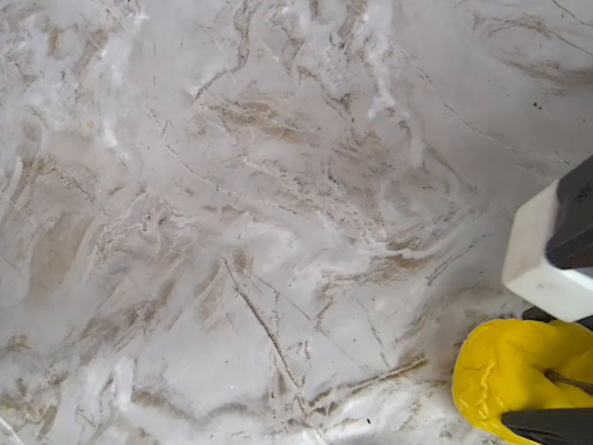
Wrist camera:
closer to camera: the spot at pixel column 418, row 302 or the spot at pixel column 218, row 434?
1: the spot at pixel column 218, row 434
2: the spot at pixel column 418, row 302
1: the spot at pixel column 218, row 434
Estimate, in the real 3D scene, the distance from the spot at pixel column 418, row 302 to the spot at pixel column 427, row 355.
1: 1.3 inches
2: 0.6 inches
1: 1.3 inches
What distance separates the spot at pixel column 409, row 443 from the camera?
1: 11.0 inches
2: 32.3 inches
3: 15.8 inches
4: 22.6 inches
1: 11.0 inches
Can you measure the spot at pixel column 205, row 14 to the spot at pixel column 218, row 434?
1: 6.2 inches
2: 11.5 inches
3: 3.3 inches
4: 21.4 inches
2: 11.5 inches
Is the distance from the camera to the spot at pixel column 464, row 262 greater than the distance to the spot at pixel column 461, row 32?
1: Yes
2: No
2: No
How far off is the spot at pixel column 427, row 355 from whoever took this picture?
1: 22.1 inches
2: 11.9 inches
3: 40.9 inches
2: 11.9 inches
Determine whether the spot at pixel column 205, row 14 is positioned at a distance of less than 7 inches from the camera.
1: Yes
2: No
2: No
